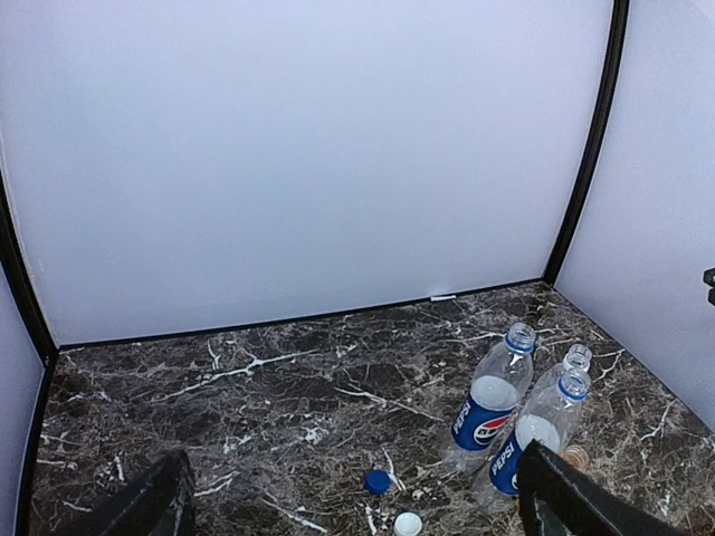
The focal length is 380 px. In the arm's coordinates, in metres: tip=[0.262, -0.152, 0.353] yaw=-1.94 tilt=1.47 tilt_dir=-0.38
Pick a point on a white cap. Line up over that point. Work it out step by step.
White cap: pixel (408, 518)
Where the gripper would land: below the picture
Gap right in the picture ~ 0.105 m
Gap up in the picture ~ 0.133 m
Picture right, in the arm's axes = (cos(yaw), sin(yaw)) = (cos(-1.94), sin(-1.94)) = (-0.361, -0.933)
Picture up, in the arm's axes = (-sin(yaw), cos(yaw)) = (0.933, -0.361)
Move = gap right * picture right + gap up * picture up = 0.105 * (-0.361, -0.933) + 0.133 * (0.933, -0.361) = (0.086, -0.146) m
New position = tip + move = (0.262, -0.152) + (0.086, -0.146) = (0.348, -0.298) m
Distance to move = sqrt(0.086**2 + (-0.146)**2) = 0.169 m
Lined up before moving (within 0.02 m)? 0.169 >= 0.02, so no
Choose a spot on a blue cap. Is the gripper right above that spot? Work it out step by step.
Blue cap: pixel (378, 479)
Where the gripper would land: below the picture
Gap right in the picture ~ 0.071 m
Gap up in the picture ~ 0.187 m
Picture right, in the arm's axes = (cos(yaw), sin(yaw)) = (cos(-1.94), sin(-1.94)) = (-0.361, -0.933)
Picture up, in the arm's axes = (-sin(yaw), cos(yaw)) = (0.933, -0.361)
Move = gap right * picture right + gap up * picture up = 0.071 * (-0.361, -0.933) + 0.187 * (0.933, -0.361) = (0.149, -0.134) m
New position = tip + move = (0.262, -0.152) + (0.149, -0.134) = (0.411, -0.286) m
Distance to move = sqrt(0.149**2 + (-0.134)**2) = 0.200 m
Lined up (within 0.02 m)? 0.200 >= 0.02, so no
